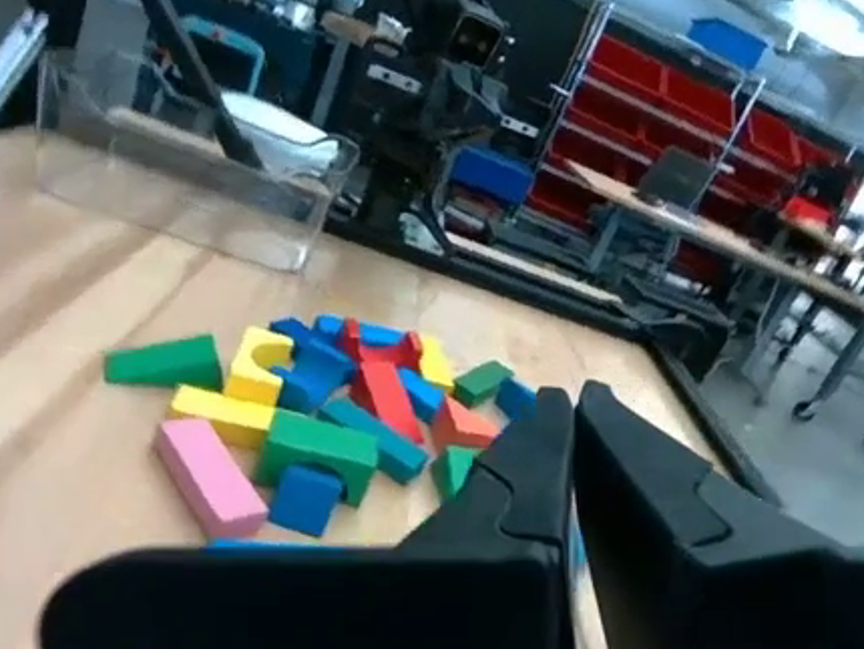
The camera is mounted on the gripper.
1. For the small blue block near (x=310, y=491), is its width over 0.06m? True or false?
False.
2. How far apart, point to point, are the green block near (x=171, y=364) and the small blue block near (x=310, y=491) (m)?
0.126
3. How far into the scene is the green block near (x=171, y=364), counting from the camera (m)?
0.379
